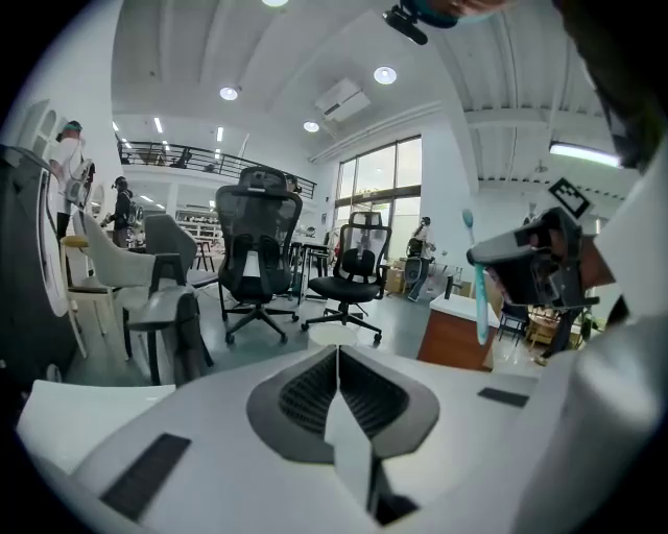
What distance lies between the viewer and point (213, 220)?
4323mm

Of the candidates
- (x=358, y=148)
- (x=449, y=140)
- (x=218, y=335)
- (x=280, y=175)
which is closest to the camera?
(x=280, y=175)

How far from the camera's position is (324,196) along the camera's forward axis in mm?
5811

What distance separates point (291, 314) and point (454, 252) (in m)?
3.279

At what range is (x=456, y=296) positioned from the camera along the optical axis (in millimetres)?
1122

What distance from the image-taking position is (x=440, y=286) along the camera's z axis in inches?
113.50

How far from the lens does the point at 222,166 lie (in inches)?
164.79

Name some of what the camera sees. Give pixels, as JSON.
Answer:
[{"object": "toothbrush", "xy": [479, 297]}]

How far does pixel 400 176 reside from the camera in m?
3.951

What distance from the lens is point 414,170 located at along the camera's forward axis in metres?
3.625

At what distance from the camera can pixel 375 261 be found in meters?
1.439

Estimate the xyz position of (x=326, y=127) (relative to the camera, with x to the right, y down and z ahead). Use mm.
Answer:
(-257, -4755, 4349)

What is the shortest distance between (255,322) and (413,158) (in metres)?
5.181

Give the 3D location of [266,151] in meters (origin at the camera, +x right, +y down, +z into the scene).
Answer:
(-2.528, -4.343, 4.906)

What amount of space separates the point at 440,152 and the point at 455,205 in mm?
1443

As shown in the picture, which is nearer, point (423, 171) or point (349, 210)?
point (423, 171)

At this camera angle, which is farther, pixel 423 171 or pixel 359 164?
pixel 359 164

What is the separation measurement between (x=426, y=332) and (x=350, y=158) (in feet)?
20.461
